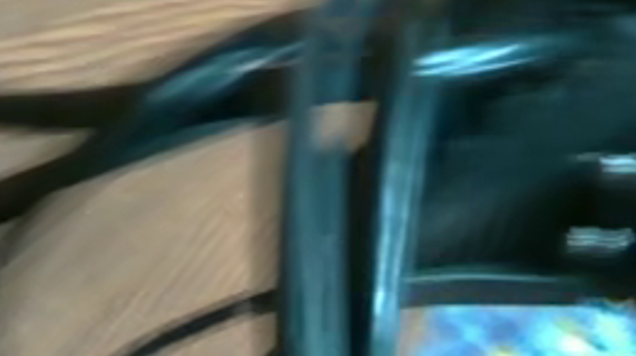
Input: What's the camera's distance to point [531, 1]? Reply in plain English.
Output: Roughly 156 millimetres.
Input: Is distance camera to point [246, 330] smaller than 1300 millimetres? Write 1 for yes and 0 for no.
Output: 1
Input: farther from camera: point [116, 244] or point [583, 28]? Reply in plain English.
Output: Point [116, 244] is more distant.
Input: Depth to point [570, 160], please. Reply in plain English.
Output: Point [570, 160] sits about 153 millimetres away.
